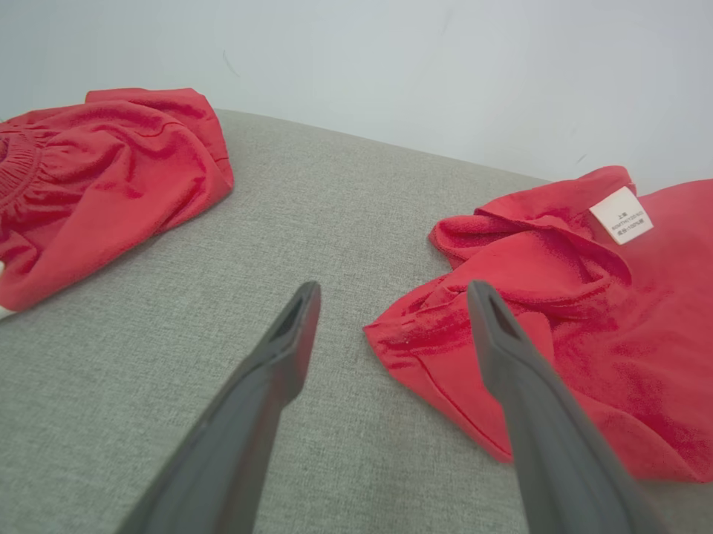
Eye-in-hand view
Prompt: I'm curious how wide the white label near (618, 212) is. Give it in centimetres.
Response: 2.6 cm.

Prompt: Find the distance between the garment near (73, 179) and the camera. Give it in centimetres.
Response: 21.8 cm.

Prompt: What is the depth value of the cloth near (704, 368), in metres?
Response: 0.179 m.

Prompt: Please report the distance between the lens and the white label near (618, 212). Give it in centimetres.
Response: 22.5 cm.

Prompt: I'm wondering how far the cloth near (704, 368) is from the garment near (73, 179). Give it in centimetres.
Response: 37.8 cm.

